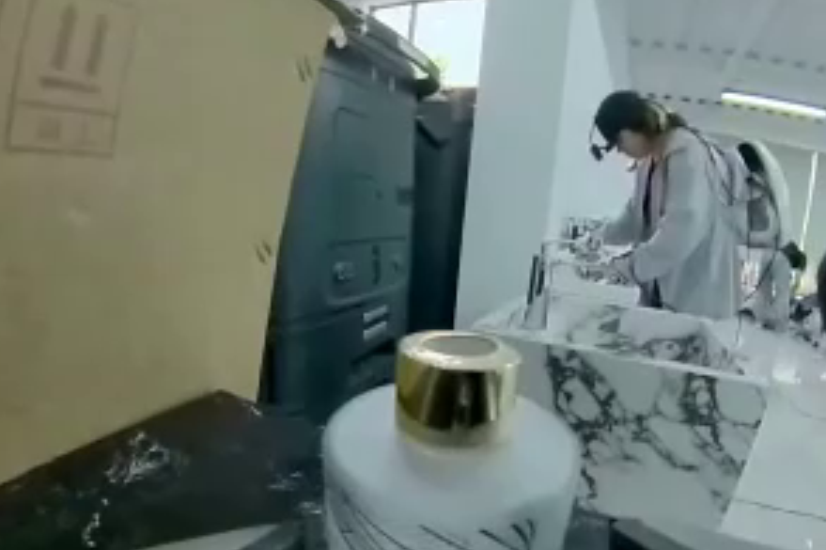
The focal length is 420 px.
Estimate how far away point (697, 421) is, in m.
0.550
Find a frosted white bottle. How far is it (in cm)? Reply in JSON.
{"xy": [446, 472], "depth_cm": 8.7}
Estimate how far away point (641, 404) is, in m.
0.587
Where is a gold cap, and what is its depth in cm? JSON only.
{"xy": [455, 376], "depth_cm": 8.9}
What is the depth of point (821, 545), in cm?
136.8
